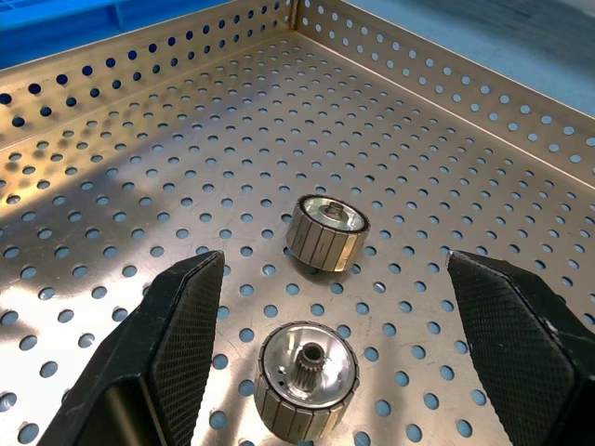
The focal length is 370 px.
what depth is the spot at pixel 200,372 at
about 0.076 metres
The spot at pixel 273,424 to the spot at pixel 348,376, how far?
about 0.032 metres
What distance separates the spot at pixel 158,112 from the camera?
about 0.240 metres
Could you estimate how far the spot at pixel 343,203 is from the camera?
about 0.183 metres
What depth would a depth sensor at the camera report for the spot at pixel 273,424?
about 0.130 metres
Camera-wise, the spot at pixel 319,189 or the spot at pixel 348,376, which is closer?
the spot at pixel 348,376
